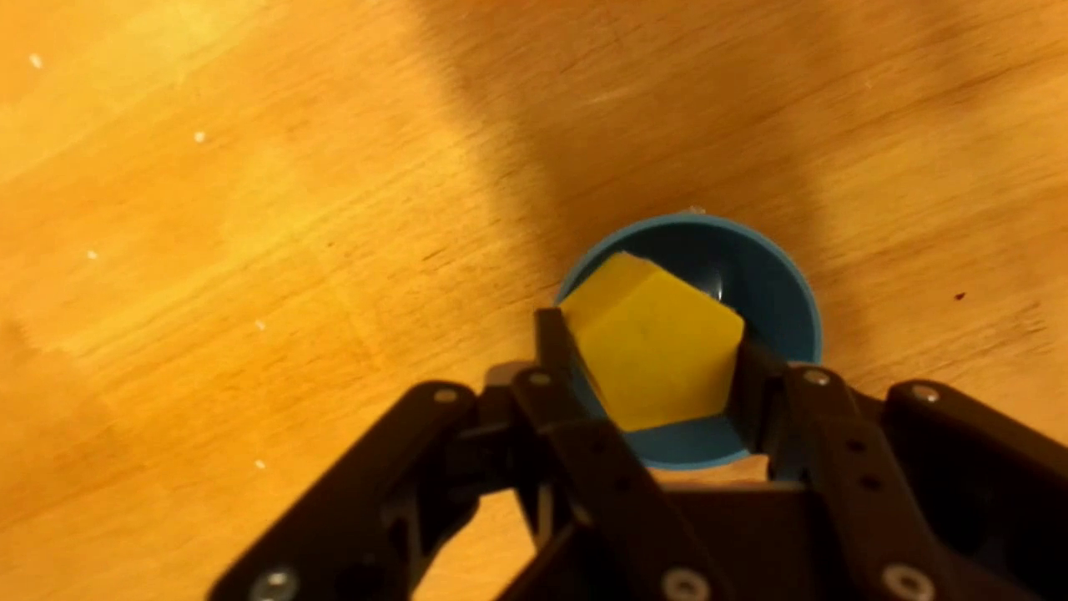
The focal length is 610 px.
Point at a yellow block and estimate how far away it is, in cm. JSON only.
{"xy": [667, 355], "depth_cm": 15.0}
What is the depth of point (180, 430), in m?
0.320
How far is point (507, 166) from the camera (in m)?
0.267
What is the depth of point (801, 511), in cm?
9.3
